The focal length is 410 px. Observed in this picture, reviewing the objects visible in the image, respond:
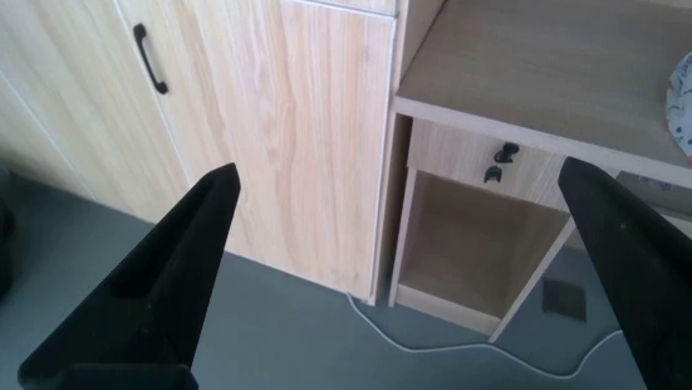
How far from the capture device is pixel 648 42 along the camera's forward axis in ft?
2.160

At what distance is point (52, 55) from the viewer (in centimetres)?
77.7

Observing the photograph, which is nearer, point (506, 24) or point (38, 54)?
point (506, 24)

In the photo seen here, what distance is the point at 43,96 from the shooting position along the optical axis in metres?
0.889

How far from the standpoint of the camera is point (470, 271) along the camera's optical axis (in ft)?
3.331

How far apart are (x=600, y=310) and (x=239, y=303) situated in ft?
3.097

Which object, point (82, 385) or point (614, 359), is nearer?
point (82, 385)

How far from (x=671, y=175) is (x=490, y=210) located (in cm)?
62.5

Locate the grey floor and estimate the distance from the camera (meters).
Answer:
[271, 349], 1.025 meters

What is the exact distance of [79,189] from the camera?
1.180 m

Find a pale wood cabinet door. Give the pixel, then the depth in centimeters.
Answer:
(271, 122), 68.4 centimeters

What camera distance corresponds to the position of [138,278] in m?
0.090

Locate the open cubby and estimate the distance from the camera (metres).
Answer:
[472, 248], 1.052 metres

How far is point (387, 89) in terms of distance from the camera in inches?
22.03

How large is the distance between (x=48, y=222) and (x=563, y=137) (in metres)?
1.412

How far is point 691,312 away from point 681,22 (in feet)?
2.864

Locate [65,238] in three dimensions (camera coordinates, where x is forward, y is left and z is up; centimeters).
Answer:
(124.3, 82.6, -12.8)

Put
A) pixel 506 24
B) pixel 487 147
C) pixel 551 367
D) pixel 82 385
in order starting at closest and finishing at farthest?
pixel 82 385, pixel 487 147, pixel 506 24, pixel 551 367

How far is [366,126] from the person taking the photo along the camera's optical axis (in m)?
0.619

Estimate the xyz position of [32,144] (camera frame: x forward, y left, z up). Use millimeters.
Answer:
(1081, 806, 131)
